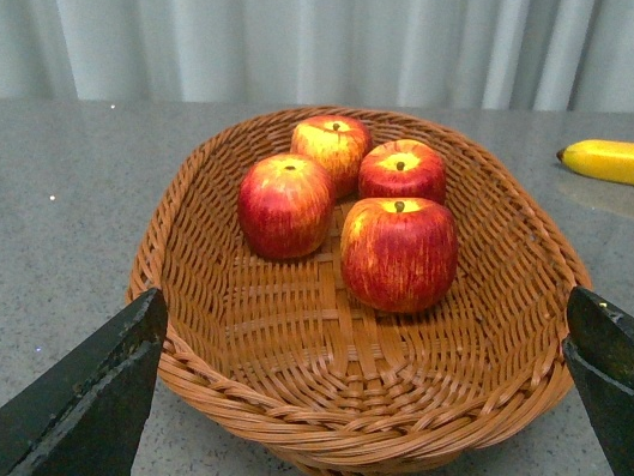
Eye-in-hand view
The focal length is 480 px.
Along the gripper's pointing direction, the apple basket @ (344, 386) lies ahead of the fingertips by 3.5in.
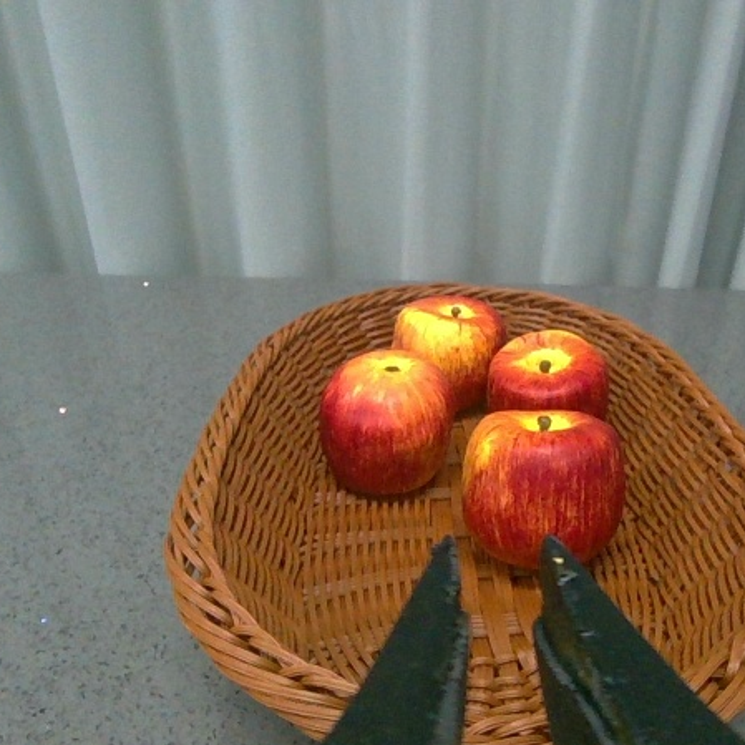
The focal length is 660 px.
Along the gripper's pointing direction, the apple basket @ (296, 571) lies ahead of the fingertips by 5.3in.
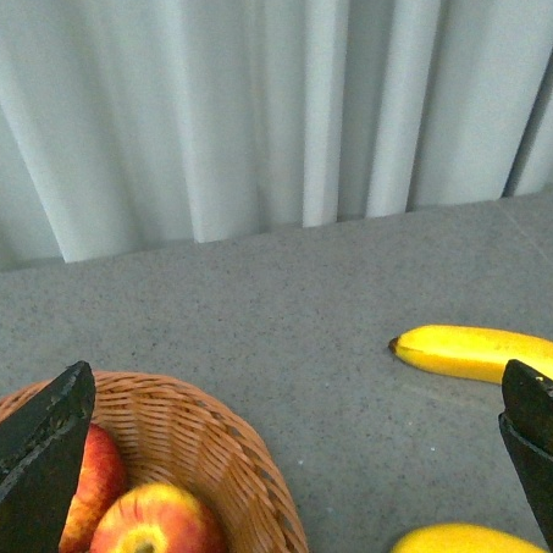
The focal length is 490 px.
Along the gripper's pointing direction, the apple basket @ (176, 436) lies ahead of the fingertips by 5.4in.
